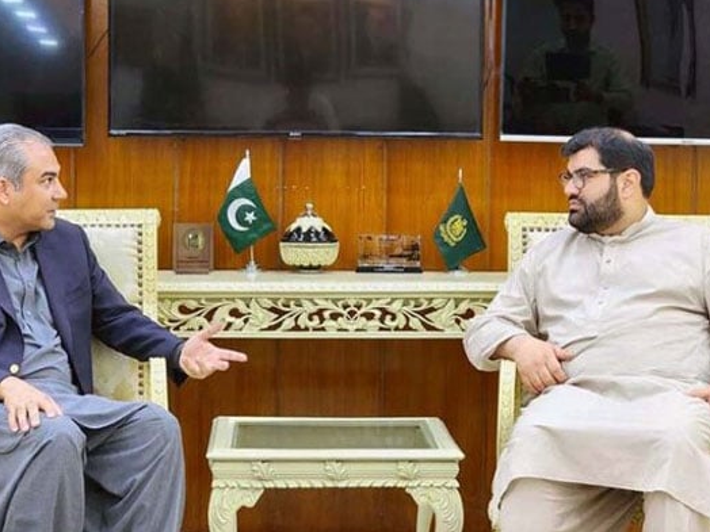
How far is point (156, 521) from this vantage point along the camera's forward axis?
2.57m

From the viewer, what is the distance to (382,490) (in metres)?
3.69

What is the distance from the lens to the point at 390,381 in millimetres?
3669

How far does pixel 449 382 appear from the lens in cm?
368

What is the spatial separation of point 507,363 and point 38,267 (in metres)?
1.20

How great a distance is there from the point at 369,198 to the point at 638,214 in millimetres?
974

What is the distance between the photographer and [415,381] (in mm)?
3672

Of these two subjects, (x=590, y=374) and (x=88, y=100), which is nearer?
(x=590, y=374)

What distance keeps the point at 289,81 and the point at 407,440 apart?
118 cm

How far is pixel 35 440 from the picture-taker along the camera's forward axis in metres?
2.40

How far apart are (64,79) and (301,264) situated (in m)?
0.91

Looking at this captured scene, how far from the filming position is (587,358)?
111 inches

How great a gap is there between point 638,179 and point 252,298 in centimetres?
110

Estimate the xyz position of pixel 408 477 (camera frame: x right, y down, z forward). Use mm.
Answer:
(131, 517, 2773)

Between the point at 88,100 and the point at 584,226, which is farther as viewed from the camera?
the point at 88,100

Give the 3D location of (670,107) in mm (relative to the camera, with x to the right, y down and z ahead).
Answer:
(975, -491, 3518)

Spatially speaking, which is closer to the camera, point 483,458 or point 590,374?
point 590,374

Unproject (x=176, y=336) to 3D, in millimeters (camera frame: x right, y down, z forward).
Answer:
(-469, 185, 2969)

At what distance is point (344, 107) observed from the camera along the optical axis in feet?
11.4

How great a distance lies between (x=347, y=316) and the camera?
322cm

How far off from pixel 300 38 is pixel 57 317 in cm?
123
